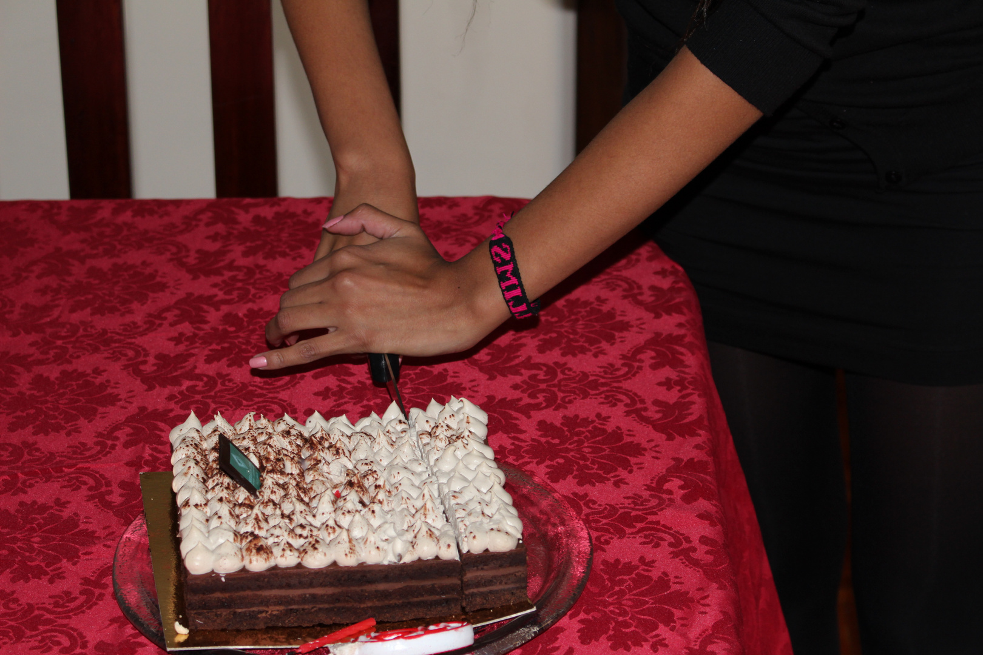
[INFO] range to the knife at [388, 376] (cm): 108
[INFO] the cake at [347, 520] camera depth (cm): 87
[INFO] farther object (the spot at [547, 518] | the black bracelet at [510, 274]): black bracelet at [510, 274]
[INFO] more distant of the spot at [601, 324] / the spot at [428, 526]: spot at [601, 324]
[INFO] true distance the cake at [347, 520] to the spot at [601, 324] (cm): 39
